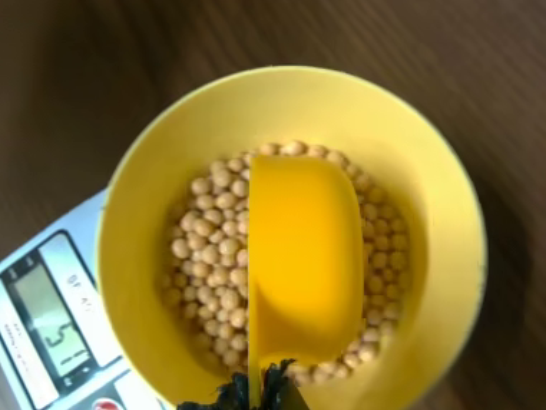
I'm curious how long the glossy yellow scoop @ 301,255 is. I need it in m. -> 0.055
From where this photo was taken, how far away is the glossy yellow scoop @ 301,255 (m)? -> 0.114
